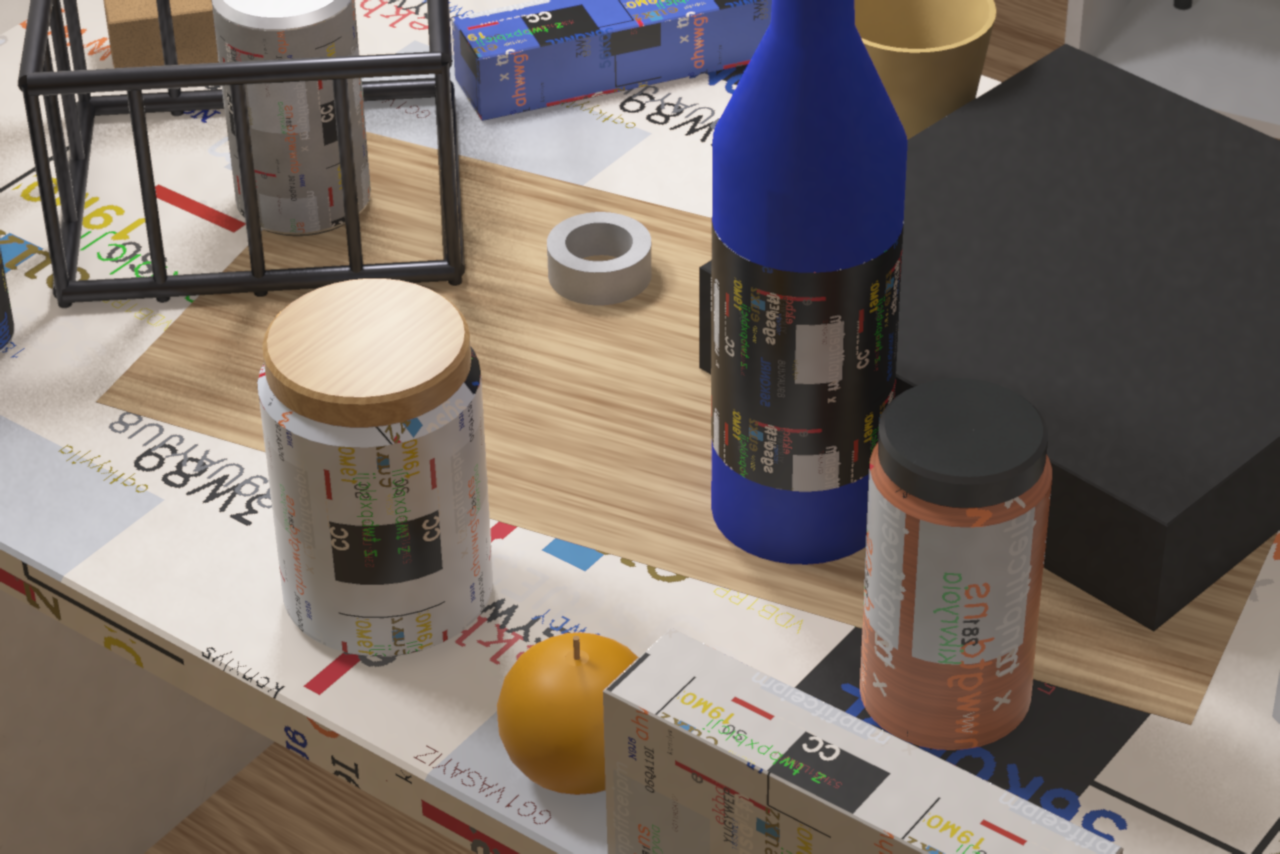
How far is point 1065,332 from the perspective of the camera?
4.167ft

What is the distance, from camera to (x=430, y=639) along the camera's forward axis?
119.5 cm

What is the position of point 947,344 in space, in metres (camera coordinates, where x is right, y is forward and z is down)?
(0.131, 1.265, -0.035)

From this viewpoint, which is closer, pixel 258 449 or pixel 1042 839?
pixel 1042 839

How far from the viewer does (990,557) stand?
1.088 m

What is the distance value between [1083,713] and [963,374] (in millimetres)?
160

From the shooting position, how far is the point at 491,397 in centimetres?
133.4

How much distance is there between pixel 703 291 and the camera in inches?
51.90

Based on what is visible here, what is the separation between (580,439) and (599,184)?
20.1 cm

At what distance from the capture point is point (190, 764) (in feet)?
6.525

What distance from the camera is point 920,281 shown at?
4.267 feet

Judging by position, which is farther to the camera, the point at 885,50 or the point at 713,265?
the point at 885,50

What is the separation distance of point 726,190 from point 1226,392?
241 mm

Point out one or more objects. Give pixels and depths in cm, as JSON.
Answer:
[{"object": "can", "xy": [294, 111], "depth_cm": 138.6}, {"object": "jar", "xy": [954, 563], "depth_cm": 108.8}]

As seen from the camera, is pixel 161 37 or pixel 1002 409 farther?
pixel 161 37

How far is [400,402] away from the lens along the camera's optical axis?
1121mm

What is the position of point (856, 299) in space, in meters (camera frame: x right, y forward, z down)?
(0.085, 1.162, -0.050)

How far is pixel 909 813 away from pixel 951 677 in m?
0.121
